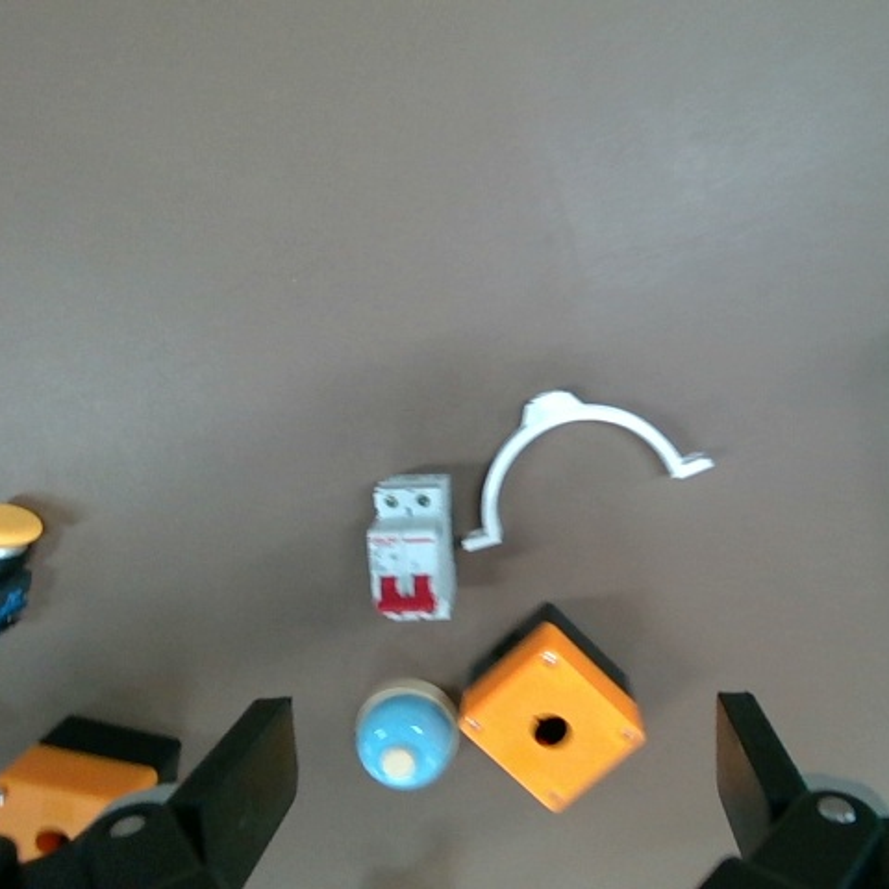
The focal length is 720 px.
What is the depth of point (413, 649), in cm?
45.7
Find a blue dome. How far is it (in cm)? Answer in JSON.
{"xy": [404, 736], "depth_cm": 43.3}
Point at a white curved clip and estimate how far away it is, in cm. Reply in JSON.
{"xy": [552, 410], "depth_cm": 41.3}
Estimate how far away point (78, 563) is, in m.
0.441
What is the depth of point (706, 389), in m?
0.425
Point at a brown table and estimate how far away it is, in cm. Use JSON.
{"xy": [513, 186], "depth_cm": 39.8}
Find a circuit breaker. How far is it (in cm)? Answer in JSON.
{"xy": [413, 545], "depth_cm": 37.7}
